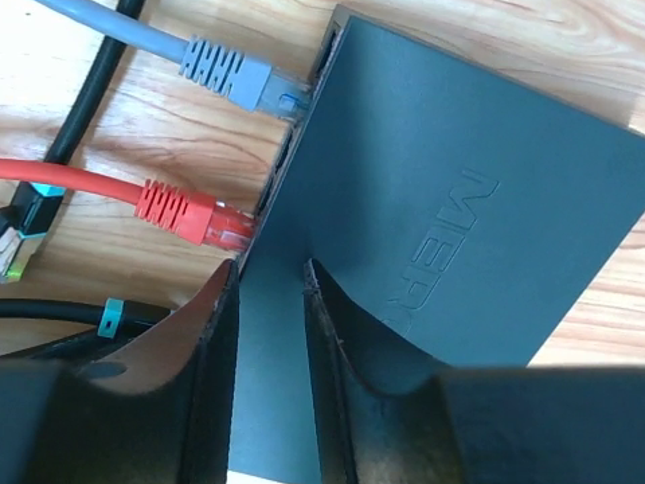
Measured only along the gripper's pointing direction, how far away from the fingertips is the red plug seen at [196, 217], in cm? 1.4 cm.
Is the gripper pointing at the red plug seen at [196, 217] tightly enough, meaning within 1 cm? No.
